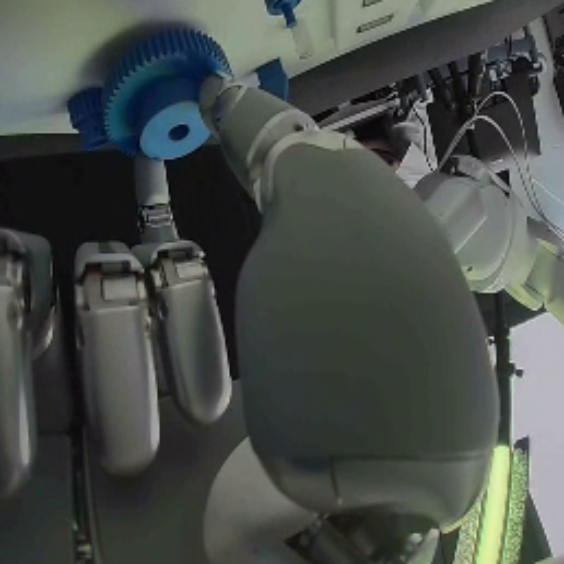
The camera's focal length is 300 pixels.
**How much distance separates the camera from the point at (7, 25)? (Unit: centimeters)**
5 centimeters

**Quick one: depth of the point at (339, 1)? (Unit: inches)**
4 inches

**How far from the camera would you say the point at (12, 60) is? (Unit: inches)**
2 inches

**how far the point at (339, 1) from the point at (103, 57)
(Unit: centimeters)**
11 centimeters

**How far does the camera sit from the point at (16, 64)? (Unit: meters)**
0.06 meters

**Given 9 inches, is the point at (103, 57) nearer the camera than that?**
yep

